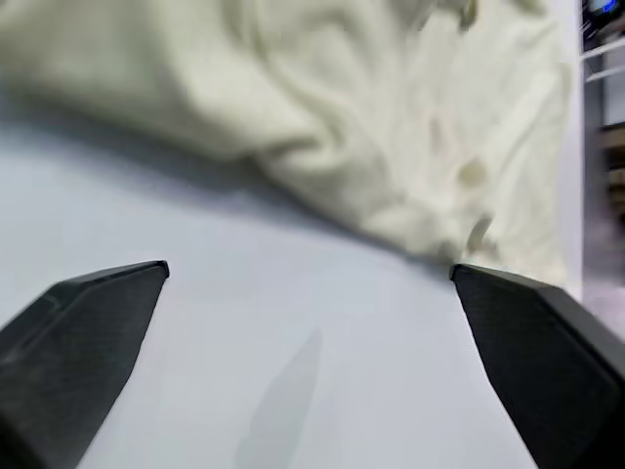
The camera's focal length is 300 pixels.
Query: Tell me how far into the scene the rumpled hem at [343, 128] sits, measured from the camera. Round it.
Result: ~12 centimetres
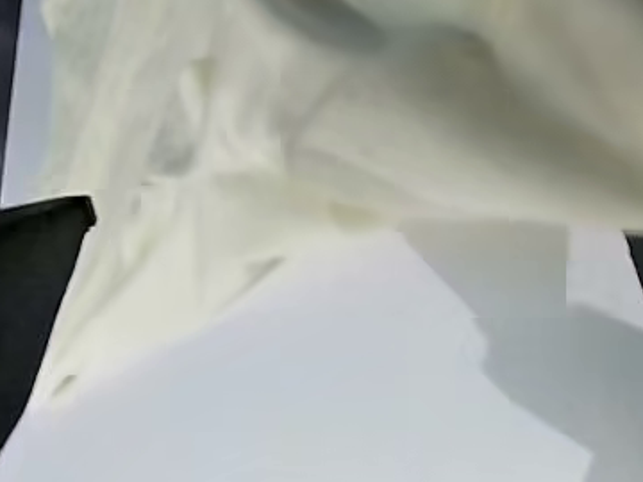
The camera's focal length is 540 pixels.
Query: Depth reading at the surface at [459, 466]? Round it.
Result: ~12 centimetres
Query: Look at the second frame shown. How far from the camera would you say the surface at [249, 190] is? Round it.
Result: ~16 centimetres
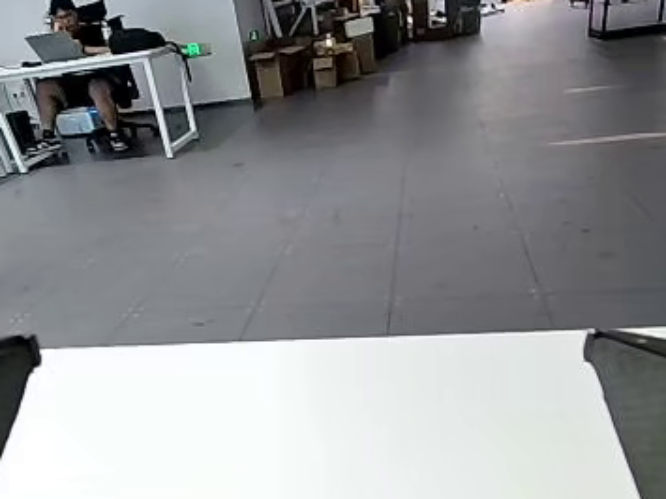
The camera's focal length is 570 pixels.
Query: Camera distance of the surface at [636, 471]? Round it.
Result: ~8 centimetres
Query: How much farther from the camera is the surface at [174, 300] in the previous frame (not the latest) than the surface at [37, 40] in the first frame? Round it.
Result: 13 centimetres
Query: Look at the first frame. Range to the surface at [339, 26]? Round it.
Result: ~12 centimetres
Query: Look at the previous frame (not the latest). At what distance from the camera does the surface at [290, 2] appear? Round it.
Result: ~11 centimetres
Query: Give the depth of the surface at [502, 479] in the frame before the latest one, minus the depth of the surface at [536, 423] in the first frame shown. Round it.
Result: 5 centimetres
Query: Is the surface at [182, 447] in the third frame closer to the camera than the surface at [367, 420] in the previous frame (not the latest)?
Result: No
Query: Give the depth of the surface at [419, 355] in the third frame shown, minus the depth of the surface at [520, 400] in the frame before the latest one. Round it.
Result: 34 centimetres
